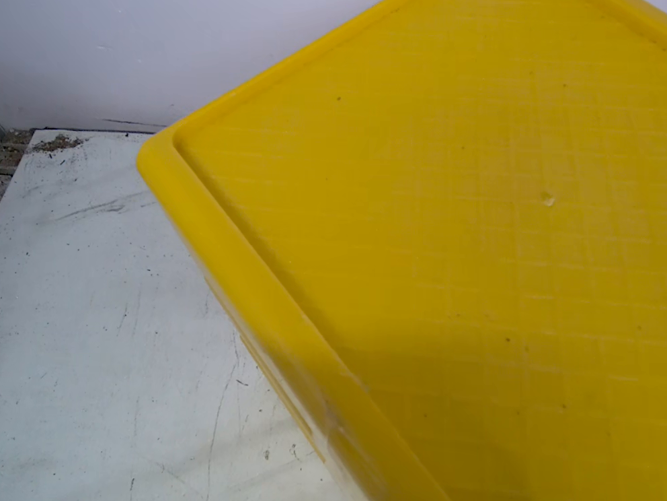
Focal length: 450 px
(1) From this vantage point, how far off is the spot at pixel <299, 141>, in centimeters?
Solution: 15.6 cm.
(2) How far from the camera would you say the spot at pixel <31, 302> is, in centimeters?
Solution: 39.0 cm or so.
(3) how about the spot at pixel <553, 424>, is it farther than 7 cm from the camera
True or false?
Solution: true
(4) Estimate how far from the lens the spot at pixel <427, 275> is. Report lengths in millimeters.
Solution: It's 129 mm away.
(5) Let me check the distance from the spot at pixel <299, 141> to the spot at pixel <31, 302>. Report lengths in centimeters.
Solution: Somewhere around 34.9 cm.
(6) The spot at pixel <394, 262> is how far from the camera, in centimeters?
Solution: The depth is 13.2 cm.
